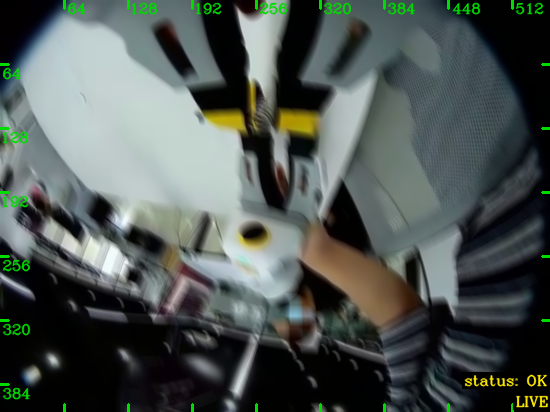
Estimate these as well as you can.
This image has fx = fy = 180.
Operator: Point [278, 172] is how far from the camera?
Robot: approx. 8.7 inches
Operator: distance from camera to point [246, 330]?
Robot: approx. 187.8 inches
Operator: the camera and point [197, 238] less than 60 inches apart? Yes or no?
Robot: yes
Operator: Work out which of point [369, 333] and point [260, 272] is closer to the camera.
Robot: point [260, 272]
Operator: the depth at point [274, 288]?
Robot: approx. 6.2 inches
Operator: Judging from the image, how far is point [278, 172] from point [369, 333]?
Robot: approx. 254.9 inches
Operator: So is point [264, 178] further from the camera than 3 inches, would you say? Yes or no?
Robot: yes
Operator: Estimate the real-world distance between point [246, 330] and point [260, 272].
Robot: approx. 236.8 inches
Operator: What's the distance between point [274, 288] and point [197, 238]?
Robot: approx. 28.0 inches
